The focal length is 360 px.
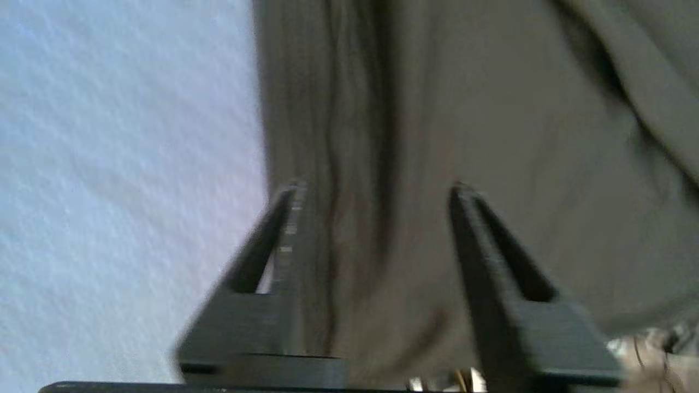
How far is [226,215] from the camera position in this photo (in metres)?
0.143

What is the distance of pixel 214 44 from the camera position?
130 millimetres

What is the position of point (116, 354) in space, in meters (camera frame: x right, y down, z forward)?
(-0.100, 0.066, 0.152)

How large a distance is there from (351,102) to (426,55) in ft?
0.105

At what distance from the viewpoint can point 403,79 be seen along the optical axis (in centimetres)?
13.0

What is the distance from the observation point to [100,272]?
0.455 ft

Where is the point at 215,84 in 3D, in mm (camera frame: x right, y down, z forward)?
(-50, -44, 132)

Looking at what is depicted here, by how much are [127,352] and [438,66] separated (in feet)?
0.573

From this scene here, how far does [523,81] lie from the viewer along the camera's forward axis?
0.471ft

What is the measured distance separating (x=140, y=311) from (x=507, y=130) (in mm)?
171

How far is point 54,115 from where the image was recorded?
0.122 meters

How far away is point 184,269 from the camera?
0.479ft

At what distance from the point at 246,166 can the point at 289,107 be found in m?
0.029

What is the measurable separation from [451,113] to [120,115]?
0.401 feet

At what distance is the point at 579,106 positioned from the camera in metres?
0.155

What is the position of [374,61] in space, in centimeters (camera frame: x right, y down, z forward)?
(0.9, -5.1, 13.1)

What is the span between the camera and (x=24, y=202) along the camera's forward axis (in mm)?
126

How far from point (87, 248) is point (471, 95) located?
15.9cm
